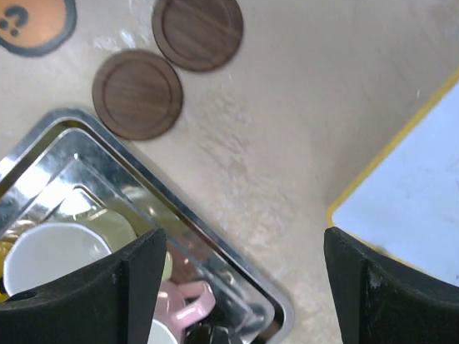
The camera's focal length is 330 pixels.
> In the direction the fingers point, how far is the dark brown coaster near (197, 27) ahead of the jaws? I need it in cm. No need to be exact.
26
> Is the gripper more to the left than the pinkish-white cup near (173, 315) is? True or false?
false
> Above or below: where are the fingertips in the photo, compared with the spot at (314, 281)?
above
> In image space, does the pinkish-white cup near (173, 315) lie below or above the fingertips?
below
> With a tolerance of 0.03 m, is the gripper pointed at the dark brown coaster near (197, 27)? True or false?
false
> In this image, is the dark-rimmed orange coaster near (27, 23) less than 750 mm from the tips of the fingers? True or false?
true
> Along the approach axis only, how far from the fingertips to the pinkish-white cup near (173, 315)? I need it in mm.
13
